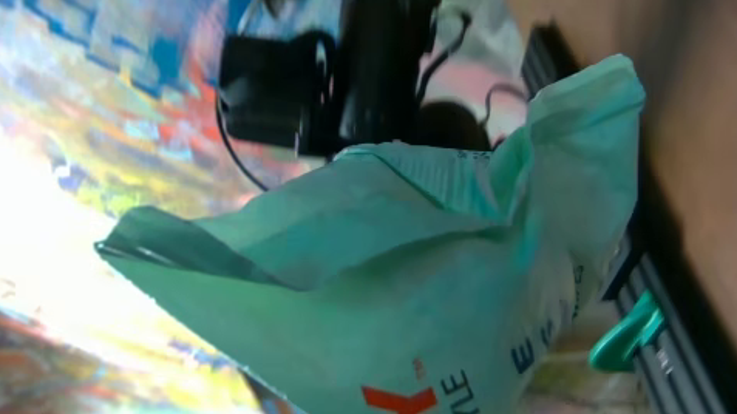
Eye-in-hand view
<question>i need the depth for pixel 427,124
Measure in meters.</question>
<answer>Depth: 0.36 m.</answer>
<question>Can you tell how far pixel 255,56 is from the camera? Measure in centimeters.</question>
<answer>31 cm or so.</answer>
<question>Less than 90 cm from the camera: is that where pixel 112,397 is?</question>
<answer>no</answer>
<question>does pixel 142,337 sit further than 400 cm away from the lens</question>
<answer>no</answer>
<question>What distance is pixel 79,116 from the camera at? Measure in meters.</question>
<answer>About 1.08 m from the camera.</answer>
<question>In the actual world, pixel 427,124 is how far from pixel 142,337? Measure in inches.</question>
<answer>68 in</answer>
